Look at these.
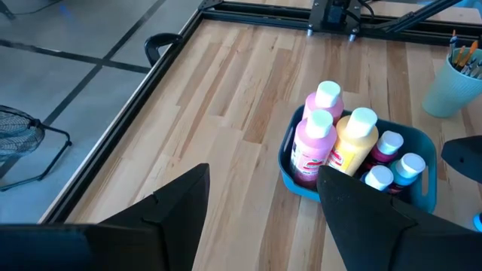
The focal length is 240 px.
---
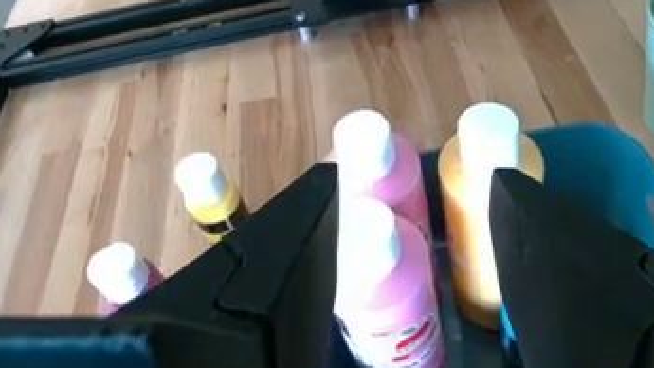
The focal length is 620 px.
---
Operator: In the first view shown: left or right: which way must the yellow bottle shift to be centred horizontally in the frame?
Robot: left
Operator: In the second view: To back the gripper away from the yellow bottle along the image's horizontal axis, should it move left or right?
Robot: right
